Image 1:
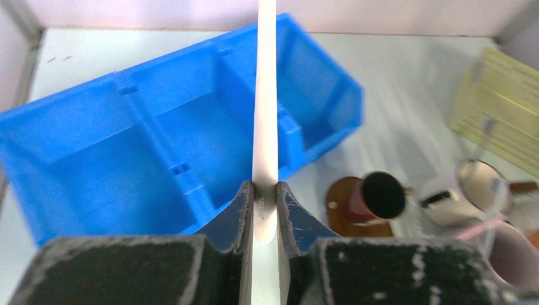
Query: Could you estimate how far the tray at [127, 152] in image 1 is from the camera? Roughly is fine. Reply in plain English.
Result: It's about 17 inches away.
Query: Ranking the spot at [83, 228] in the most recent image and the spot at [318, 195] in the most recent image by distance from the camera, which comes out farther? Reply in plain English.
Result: The spot at [318, 195] in the most recent image, I'd say.
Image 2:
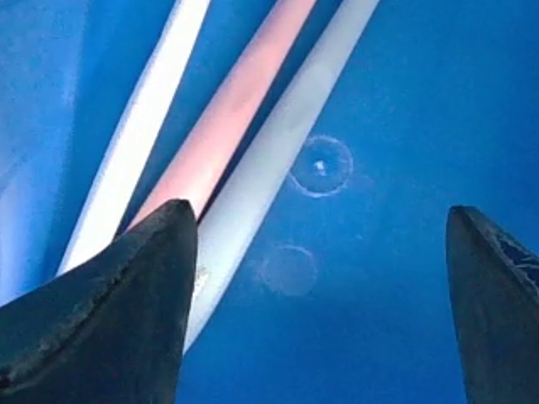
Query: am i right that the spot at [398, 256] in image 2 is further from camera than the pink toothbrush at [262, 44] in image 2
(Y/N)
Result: Y
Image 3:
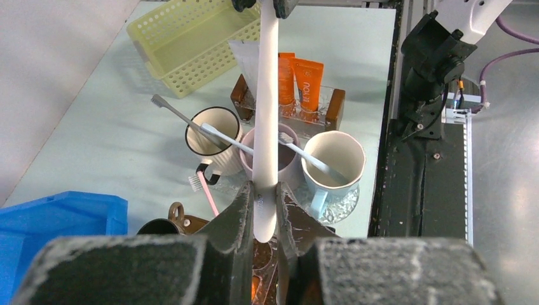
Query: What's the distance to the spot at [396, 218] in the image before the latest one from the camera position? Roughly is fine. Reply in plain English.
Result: That's 8 inches.
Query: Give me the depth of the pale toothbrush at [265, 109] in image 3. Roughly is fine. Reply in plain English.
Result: Estimated at 5 inches.
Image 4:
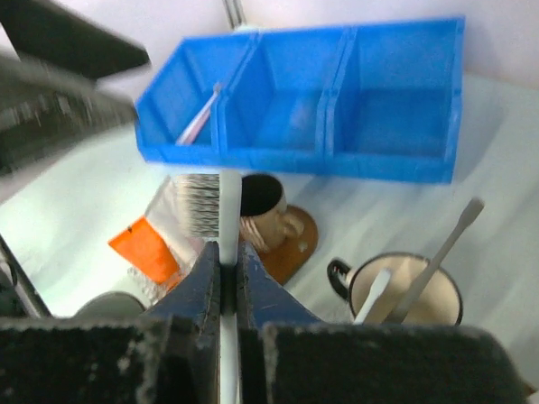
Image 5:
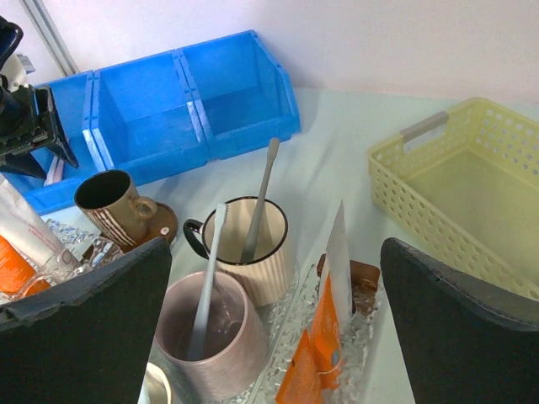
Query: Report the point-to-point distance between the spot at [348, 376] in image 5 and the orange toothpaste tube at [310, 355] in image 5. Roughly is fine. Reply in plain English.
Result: Straight line: 4 inches.
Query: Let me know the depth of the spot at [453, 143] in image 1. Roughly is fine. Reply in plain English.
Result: The spot at [453, 143] in image 1 sits about 23 inches away.
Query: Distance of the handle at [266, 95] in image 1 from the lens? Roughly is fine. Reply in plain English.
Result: Depth: 5 inches.
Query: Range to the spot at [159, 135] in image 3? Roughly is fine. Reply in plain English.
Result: Depth: 23 inches.
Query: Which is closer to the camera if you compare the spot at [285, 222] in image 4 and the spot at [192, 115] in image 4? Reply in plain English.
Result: The closer one is the spot at [285, 222] in image 4.
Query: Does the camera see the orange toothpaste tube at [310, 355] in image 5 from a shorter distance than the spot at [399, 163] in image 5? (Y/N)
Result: Y
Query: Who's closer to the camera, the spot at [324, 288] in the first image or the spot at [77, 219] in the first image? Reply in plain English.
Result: That would be the spot at [324, 288] in the first image.
